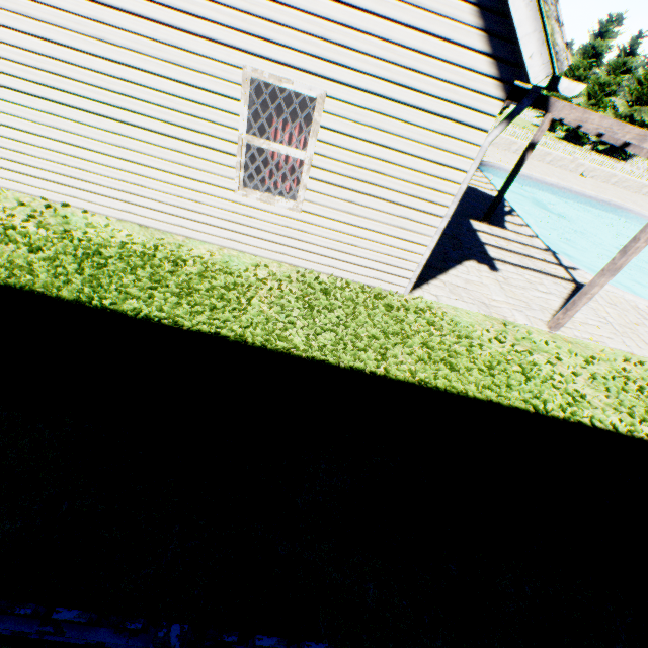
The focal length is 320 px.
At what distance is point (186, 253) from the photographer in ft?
16.8

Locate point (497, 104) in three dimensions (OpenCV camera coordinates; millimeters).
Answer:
(2095, -2644, 3908)

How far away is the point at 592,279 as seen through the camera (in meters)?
5.62

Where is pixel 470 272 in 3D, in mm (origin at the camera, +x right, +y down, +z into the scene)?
(3265, -1141, 7230)

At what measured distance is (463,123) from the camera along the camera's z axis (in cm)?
406

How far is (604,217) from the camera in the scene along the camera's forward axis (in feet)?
62.7

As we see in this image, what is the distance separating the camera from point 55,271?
13.1ft

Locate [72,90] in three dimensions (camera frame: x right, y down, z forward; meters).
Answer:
(-3.25, -3.02, 4.19)

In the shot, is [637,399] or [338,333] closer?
[338,333]

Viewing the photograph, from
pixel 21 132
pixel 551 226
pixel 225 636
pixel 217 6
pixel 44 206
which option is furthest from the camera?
pixel 551 226

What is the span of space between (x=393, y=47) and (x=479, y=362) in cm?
428

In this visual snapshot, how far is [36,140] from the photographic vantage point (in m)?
4.64

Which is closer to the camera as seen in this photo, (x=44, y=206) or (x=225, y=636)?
(x=225, y=636)

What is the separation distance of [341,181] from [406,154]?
935mm

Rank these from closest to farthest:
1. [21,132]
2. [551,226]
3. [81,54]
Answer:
1. [81,54]
2. [21,132]
3. [551,226]

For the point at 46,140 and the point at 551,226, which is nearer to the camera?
the point at 46,140

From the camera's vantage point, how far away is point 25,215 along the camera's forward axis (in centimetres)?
485

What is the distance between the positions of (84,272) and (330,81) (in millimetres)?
3862

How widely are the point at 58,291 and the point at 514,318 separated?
728 centimetres

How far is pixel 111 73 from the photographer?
13.2 feet

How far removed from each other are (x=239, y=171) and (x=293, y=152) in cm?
84

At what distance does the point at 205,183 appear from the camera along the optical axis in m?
4.84

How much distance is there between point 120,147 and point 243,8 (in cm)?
245
